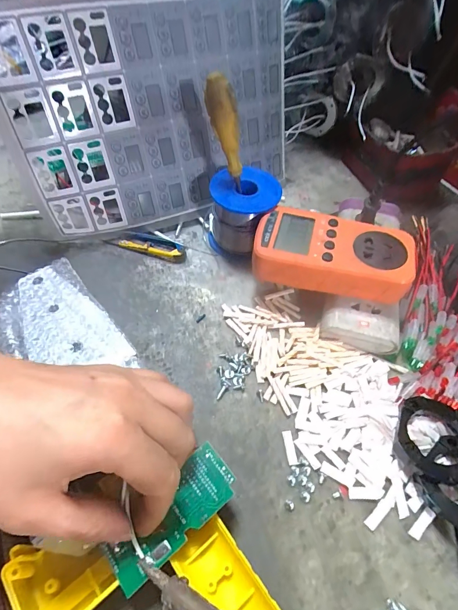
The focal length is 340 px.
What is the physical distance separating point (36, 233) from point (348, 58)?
0.406 metres

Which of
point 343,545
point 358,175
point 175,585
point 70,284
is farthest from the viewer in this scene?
point 358,175

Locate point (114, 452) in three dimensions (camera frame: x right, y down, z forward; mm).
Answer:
(-49, 64, 147)

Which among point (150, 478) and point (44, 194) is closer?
point (150, 478)

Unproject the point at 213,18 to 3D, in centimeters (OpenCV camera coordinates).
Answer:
(-1.4, -25.8, 30.7)

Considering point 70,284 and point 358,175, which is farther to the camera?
point 358,175

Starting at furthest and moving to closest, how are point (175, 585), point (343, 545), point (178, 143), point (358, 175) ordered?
point (358, 175) > point (178, 143) > point (343, 545) > point (175, 585)

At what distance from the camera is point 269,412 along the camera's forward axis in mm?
260

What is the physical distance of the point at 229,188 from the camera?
0.317 meters

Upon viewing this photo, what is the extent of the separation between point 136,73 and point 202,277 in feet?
0.613

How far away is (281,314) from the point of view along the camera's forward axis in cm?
30.8

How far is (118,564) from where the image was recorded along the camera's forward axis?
0.596ft

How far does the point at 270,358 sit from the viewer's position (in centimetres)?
28.1

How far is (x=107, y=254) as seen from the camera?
0.339m

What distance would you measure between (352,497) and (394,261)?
0.175 m

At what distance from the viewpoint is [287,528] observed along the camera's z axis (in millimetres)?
218

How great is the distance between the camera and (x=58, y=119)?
272mm

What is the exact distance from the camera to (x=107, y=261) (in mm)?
335

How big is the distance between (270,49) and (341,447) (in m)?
0.369

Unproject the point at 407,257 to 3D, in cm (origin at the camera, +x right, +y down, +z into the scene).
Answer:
(14.1, -3.8, 27.0)

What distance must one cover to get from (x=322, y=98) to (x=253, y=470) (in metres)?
0.433

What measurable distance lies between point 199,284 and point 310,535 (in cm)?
21.4

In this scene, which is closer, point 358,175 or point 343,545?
point 343,545
